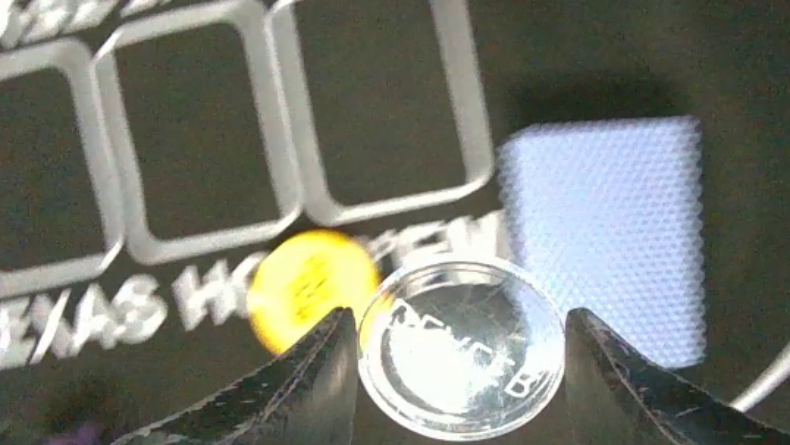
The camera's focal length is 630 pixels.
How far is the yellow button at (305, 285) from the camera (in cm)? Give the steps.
Real size ≈ 5.7 cm
Edge pixels: (249, 310), (371, 258)
Size in pixels = √((371 − 249)² + (310 − 258)²) = 133 px
Depth = focal length × real size ÷ size in pixels = 630 × 5.7 ÷ 133 = 27.0 cm
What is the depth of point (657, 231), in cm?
23.3
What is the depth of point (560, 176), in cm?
23.4
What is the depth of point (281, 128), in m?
0.258
